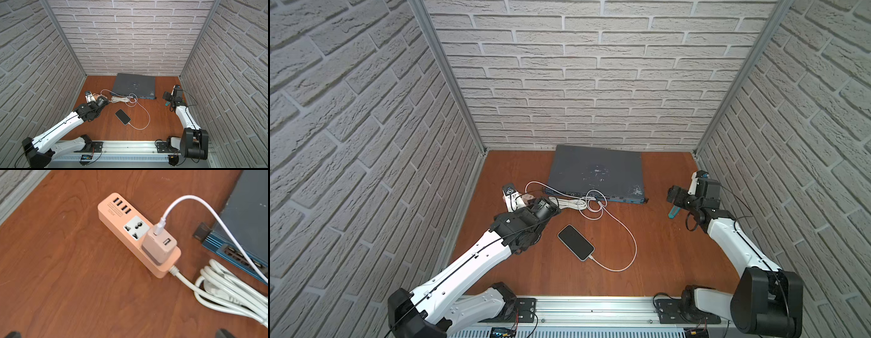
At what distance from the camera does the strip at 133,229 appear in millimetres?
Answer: 331 mm
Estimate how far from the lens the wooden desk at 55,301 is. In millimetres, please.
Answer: 316 mm
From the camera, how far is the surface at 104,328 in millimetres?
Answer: 308 mm
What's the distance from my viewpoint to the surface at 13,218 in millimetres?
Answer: 360 mm
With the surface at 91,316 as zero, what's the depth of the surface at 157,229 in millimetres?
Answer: -42 mm
